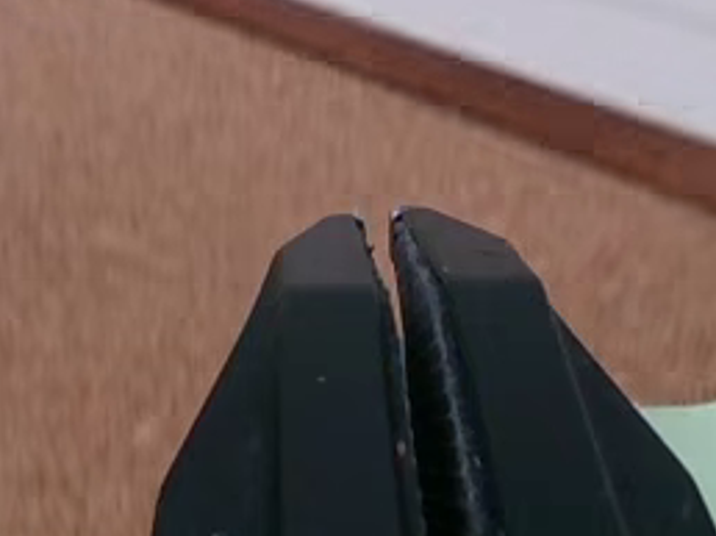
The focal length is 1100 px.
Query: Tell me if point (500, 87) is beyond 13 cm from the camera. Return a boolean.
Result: true
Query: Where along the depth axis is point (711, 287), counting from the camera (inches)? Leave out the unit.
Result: 7.1
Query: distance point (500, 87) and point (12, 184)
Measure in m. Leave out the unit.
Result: 0.099
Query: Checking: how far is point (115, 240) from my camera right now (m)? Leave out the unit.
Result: 0.190
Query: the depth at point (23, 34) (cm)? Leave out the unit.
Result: 24.9
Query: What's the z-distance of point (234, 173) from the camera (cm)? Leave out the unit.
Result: 20.4
